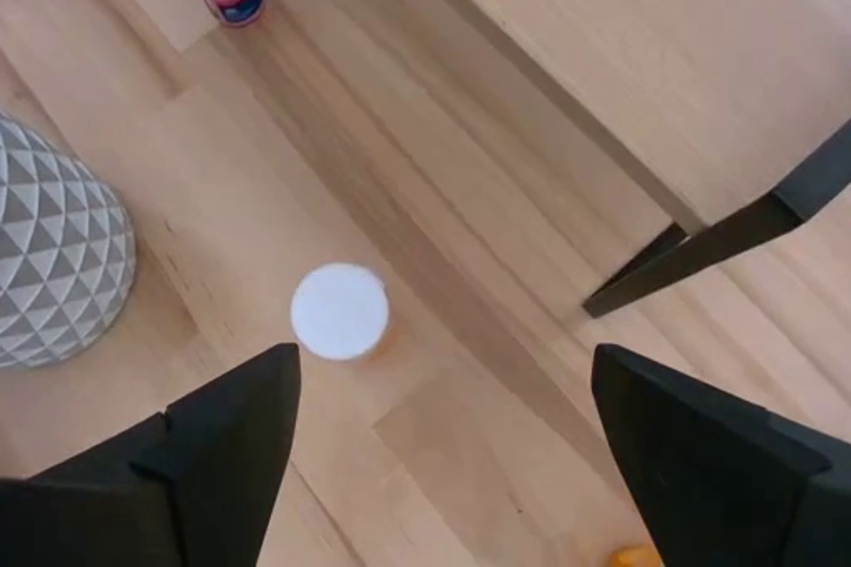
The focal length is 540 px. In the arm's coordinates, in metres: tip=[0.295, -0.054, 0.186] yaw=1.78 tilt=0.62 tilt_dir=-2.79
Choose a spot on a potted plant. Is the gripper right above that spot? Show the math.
Potted plant: pixel (4, 253)
Where the gripper would land: (455, 394)
Offset right in the picture ≈ -0.188 m
Offset up in the picture ≈ 0.054 m
Picture right, in the arm's axes = (cos(yaw), sin(yaw)) = (cos(1.78), sin(1.78)) = (-0.208, 0.978)
Picture up, in the arm's axes = (-sin(yaw), cos(yaw)) = (-0.978, -0.208)
Move = offset right × picture right + offset up × picture up = -0.188 × (-0.208, 0.978) + 0.054 × (-0.978, -0.208) = (-0.014, -0.195) m
New position = tip + move = (0.295, -0.054) + (-0.014, -0.195) = (0.281, -0.249) m
Length of the move = √((-0.014)² + (-0.195)²) = 0.196 m
Lined up (within 0.02 m)? 0.196 ≥ 0.02, so no
